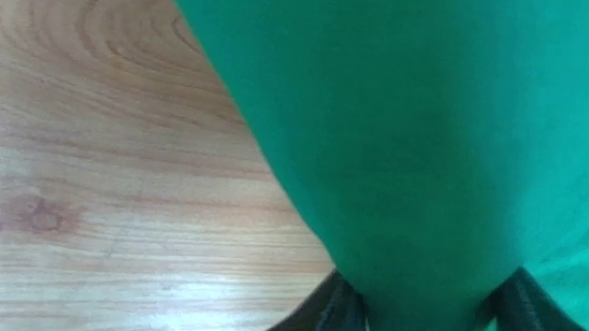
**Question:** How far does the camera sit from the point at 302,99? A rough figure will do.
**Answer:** 5 in

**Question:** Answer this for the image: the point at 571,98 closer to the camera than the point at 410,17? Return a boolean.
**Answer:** false

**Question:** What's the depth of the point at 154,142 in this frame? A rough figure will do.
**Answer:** 6 in

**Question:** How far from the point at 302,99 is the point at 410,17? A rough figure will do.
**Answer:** 1 in

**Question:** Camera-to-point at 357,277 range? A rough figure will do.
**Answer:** 5 in

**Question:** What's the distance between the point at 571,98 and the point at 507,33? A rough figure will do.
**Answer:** 1 in

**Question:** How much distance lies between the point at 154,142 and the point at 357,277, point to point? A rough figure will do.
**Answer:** 2 in

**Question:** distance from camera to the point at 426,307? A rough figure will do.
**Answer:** 5 in

